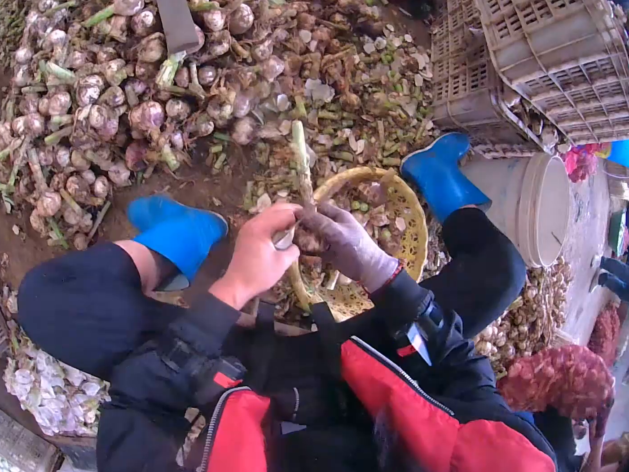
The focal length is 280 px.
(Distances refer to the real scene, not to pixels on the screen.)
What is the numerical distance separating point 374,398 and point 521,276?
33.6cm

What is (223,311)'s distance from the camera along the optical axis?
0.288 metres

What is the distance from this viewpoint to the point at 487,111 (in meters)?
0.519

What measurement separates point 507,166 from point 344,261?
56.7 centimetres

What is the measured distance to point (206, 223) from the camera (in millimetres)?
507

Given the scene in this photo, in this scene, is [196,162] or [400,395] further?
[196,162]

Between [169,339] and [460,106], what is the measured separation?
29.64 inches

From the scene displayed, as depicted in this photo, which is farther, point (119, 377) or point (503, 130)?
point (503, 130)

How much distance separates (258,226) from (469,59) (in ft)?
2.208

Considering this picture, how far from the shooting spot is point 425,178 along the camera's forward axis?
61.8 centimetres

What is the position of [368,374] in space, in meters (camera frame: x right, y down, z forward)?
(0.057, 0.138, 0.248)

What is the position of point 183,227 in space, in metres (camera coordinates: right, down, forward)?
(-0.231, -0.013, 0.450)

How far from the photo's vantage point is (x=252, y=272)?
293 millimetres

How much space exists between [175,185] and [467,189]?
664mm

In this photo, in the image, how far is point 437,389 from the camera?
0.272 meters

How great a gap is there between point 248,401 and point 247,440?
4.6 centimetres

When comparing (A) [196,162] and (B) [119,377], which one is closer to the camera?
(B) [119,377]

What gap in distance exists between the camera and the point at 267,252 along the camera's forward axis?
0.982ft

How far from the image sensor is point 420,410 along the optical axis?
195mm

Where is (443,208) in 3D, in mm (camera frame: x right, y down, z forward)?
(286, -57, 559)

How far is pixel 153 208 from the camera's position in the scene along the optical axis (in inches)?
19.24
